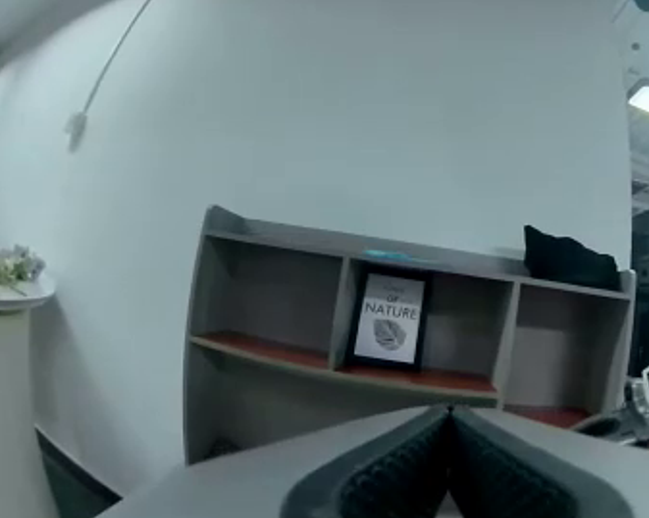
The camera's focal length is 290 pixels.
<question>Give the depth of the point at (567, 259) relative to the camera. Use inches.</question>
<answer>16.9 inches</answer>
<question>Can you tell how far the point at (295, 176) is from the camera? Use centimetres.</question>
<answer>72.5 centimetres</answer>
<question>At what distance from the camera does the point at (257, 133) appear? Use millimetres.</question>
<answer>785 millimetres</answer>
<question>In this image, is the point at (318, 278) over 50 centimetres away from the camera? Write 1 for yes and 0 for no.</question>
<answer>1</answer>
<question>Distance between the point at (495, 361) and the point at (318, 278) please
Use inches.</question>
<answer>16.2 inches</answer>
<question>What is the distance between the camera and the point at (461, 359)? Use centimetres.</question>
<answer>54.7 centimetres</answer>
